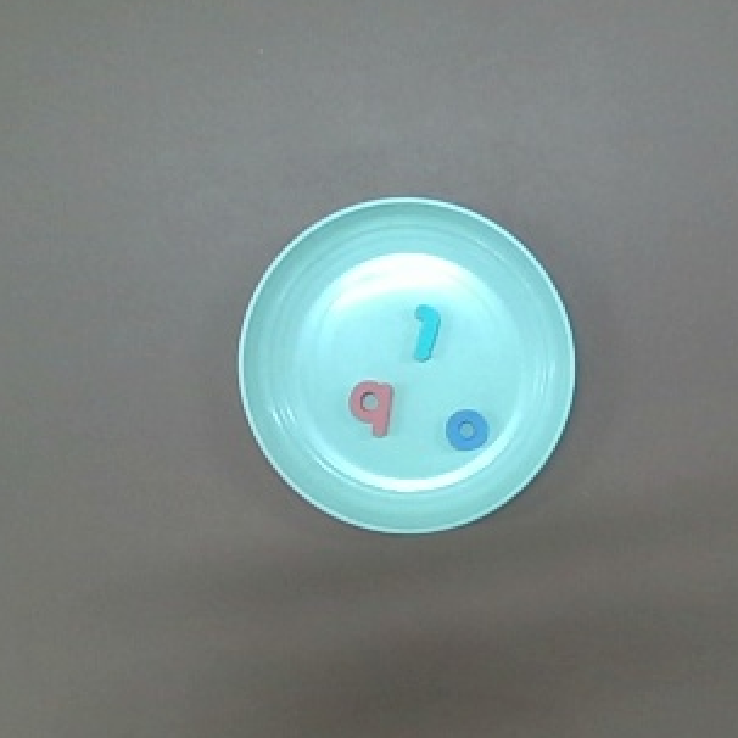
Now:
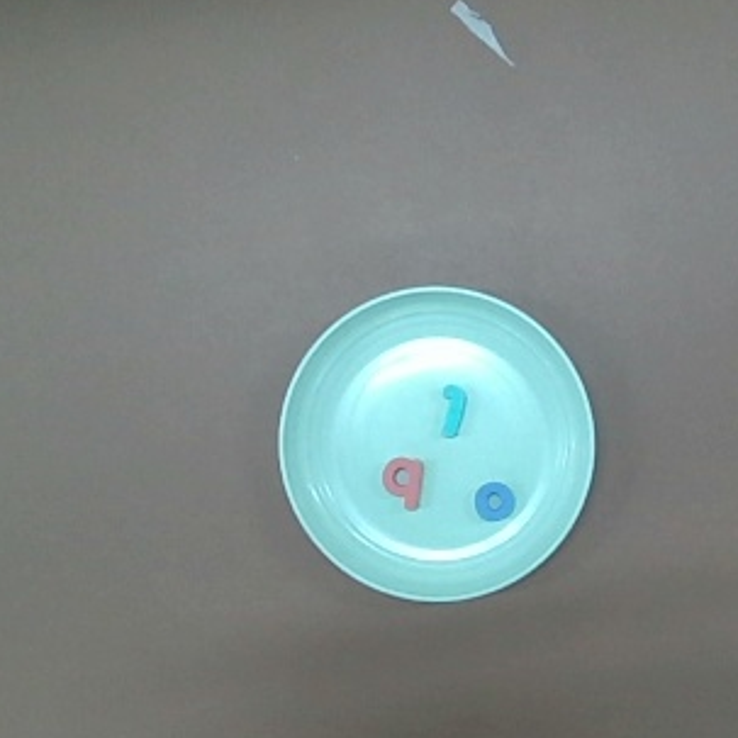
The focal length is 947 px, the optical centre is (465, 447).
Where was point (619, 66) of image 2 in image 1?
out of view
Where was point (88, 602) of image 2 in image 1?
[31, 529]
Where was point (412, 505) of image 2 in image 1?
[380, 432]
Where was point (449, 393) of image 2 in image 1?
[421, 314]
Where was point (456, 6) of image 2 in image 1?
out of view
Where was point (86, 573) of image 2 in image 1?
[29, 498]
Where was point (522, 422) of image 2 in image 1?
[498, 347]
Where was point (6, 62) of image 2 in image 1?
out of view
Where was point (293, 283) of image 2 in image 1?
[256, 190]
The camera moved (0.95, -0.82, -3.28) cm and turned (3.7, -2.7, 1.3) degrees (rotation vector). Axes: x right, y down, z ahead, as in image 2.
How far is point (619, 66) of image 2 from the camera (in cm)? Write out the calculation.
In image 1: out of view, so can't triangulate
Depth ≈ 59.9 cm
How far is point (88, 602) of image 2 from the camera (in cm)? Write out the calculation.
In image 1: (31, 529)
Lens distortion: small
Without the rotation = (31, 529) rotated by (-3.7, 2.7, -1.3) degrees = (83, 598)
Shift in x = 83 − 88 = -5 px, too small to triangulate
Depth ≈ 62.8 cm
